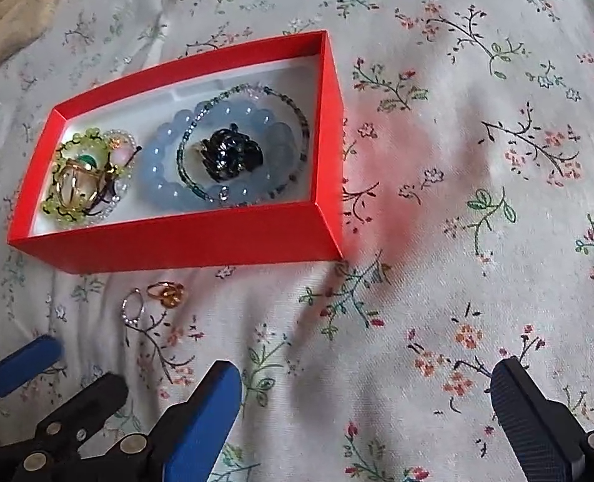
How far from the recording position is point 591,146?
15.1 cm

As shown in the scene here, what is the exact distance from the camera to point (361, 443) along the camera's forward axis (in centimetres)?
14.0

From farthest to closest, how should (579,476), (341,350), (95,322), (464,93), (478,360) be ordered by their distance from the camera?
(95,322)
(464,93)
(341,350)
(478,360)
(579,476)

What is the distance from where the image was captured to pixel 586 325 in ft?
0.415

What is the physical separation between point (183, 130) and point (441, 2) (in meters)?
0.179

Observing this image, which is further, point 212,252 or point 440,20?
point 440,20

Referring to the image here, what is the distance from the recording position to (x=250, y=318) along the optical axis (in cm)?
17.4

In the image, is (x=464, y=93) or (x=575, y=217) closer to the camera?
(x=575, y=217)

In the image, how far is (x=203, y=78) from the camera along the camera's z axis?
185mm

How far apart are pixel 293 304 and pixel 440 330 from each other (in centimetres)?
6.5

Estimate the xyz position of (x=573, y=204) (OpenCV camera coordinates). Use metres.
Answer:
(0.127, -0.019, 0.145)

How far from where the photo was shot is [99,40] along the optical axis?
0.318m

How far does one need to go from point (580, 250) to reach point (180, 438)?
17.0 centimetres

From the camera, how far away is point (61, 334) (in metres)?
0.206

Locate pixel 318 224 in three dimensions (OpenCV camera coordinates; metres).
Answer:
(0.008, -0.006, 0.141)

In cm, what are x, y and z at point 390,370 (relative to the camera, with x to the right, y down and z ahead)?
(3.7, 5.2, 14.6)

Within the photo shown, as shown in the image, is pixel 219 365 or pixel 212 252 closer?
pixel 219 365

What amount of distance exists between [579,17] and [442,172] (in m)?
0.168

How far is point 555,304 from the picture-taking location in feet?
0.439

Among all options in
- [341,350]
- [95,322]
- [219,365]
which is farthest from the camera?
[95,322]

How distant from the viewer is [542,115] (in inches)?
6.53

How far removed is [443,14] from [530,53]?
6.0 cm

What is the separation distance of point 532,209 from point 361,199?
3.18 inches
